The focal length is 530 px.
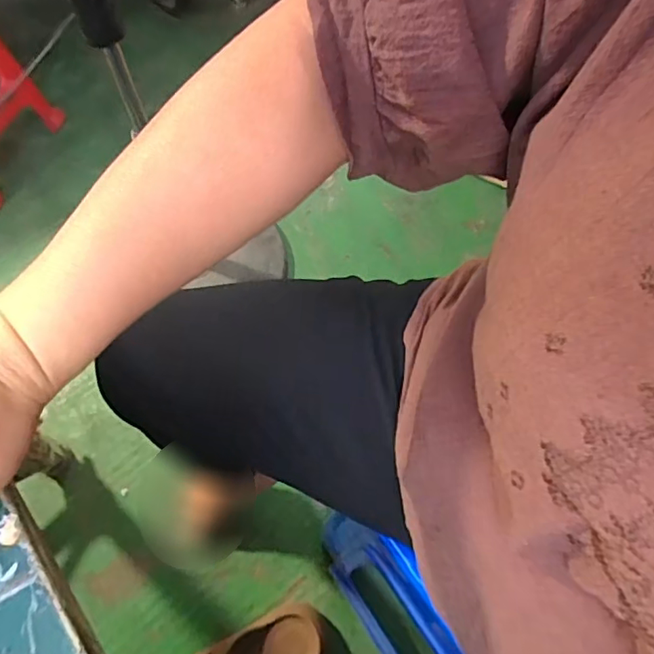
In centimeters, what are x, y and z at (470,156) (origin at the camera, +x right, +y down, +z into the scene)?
(6.6, -8.1, 24.3)

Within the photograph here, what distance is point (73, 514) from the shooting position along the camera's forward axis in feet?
3.027

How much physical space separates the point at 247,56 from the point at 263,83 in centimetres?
1.5

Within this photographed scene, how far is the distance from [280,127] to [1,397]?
16.5cm

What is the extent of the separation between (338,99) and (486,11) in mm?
74

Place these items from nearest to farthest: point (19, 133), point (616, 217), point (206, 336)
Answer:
point (616, 217)
point (206, 336)
point (19, 133)

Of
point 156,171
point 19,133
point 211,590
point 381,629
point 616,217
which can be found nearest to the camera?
point 616,217

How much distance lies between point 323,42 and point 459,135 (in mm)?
74

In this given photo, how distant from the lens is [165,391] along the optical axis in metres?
0.465

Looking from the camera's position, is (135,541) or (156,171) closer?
(156,171)

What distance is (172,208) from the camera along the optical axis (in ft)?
0.772

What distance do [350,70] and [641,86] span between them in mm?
119

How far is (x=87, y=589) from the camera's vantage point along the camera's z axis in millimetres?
874

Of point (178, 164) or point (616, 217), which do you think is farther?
point (178, 164)

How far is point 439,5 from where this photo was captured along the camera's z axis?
0.638 ft

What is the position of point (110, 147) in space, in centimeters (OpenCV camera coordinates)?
(-55.0, -45.9, 126.5)

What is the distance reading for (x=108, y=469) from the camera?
0.948 m

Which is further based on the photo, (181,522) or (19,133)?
(19,133)

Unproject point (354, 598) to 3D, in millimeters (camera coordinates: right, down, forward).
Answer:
(33, 369, 813)

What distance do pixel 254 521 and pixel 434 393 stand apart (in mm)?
678

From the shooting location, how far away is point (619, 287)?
0.512 ft

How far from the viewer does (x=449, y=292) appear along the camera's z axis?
1.423 feet

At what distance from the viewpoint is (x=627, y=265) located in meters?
0.154
